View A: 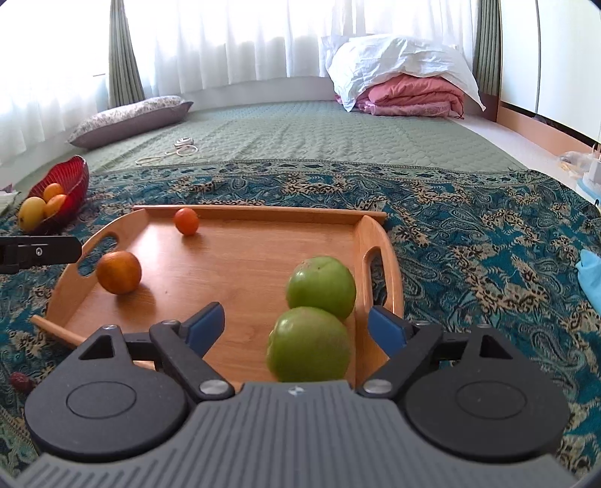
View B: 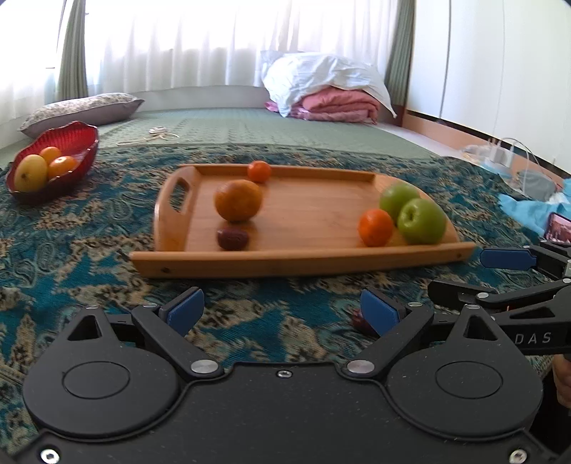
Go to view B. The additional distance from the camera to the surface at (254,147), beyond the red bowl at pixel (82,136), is 9.1 in.
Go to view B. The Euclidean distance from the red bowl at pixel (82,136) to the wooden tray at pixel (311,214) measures 19.3 in.
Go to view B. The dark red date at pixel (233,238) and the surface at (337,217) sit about 5.8 in from each other.
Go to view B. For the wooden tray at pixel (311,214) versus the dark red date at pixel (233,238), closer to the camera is the dark red date.
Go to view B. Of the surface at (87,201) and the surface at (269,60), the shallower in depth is the surface at (87,201).
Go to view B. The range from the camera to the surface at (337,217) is 13.2 in.
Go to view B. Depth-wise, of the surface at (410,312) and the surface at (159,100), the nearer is the surface at (410,312).
